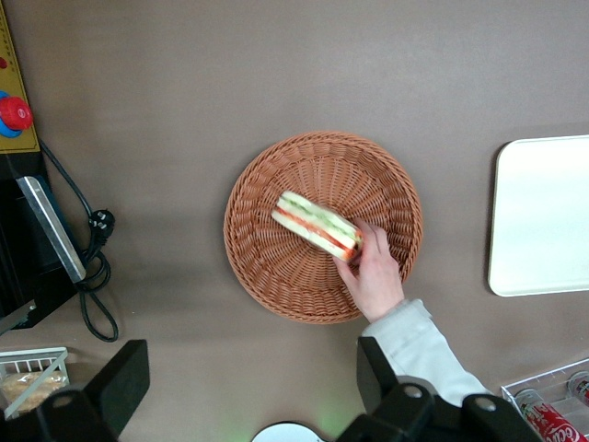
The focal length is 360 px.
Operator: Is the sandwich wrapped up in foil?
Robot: No, the sandwich isn't wrapped in foil.
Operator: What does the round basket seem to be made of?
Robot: Woven wicker
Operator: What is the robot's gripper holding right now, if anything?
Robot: Nothing
Operator: What depth would a depth sensor at the camera report for the round reddish-brown woven wicker basket near (276, 276)? Reply in plain English.
Robot: I'd say 58 centimetres.
Operator: How far off is the round reddish-brown woven wicker basket near (276, 276) from the spot at pixel (38, 396)? Reply in plain English.
Robot: Roughly 45 centimetres in a straight line.
Operator: The spot at pixel (386, 99) farther than the spot at pixel (346, 258) by? Reply in plain English.
Robot: Just about 7 centimetres.
Operator: Depth estimate for the spot at pixel (400, 178), please. Reply in plain English.
Robot: It's 51 centimetres away.
